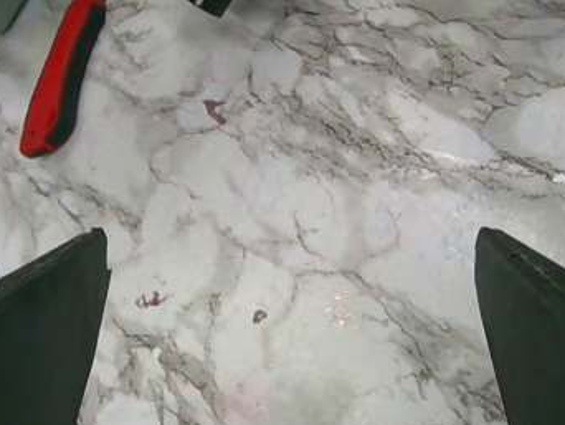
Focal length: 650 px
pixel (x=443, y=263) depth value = 34.9 cm
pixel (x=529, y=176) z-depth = 33.7 cm
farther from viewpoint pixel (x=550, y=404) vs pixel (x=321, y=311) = pixel (x=321, y=311)
